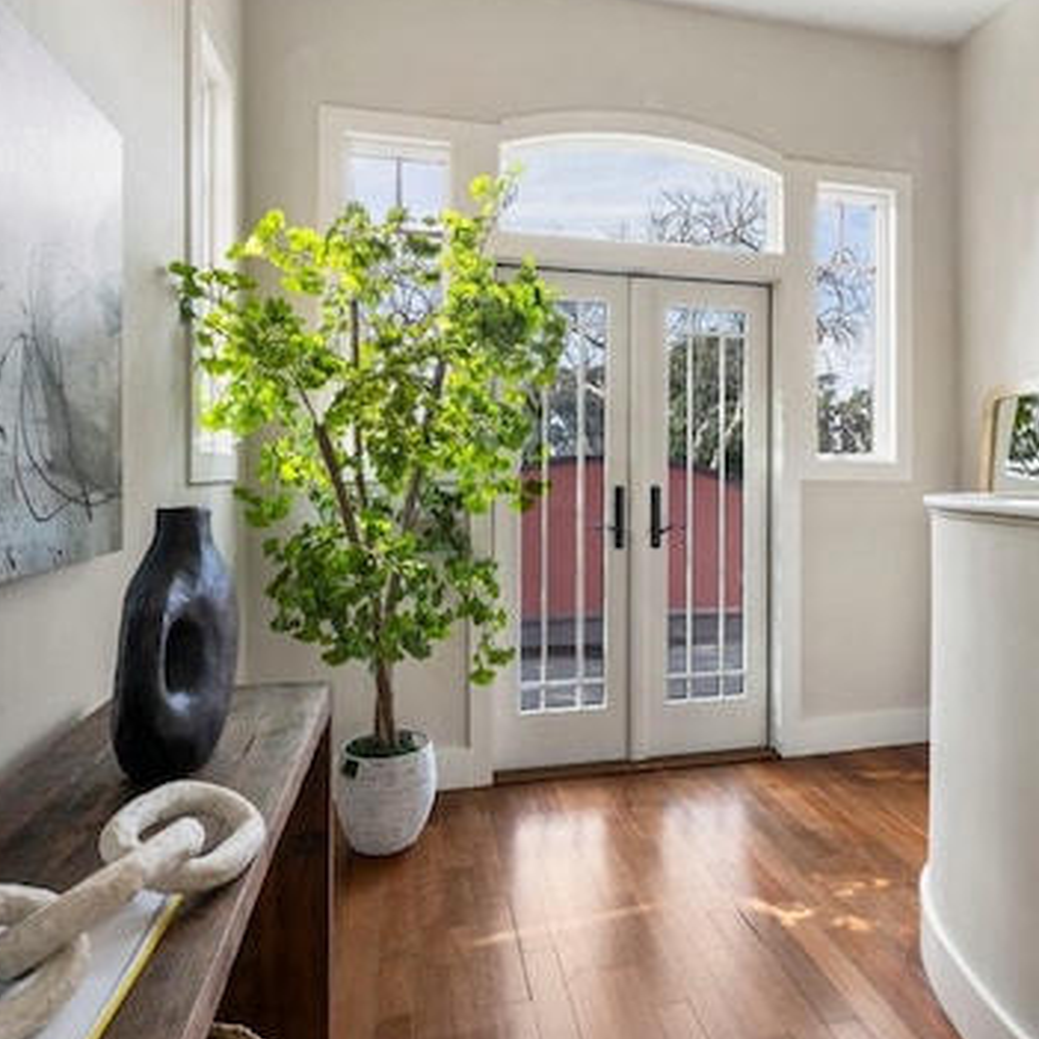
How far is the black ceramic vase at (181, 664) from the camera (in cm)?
116.3
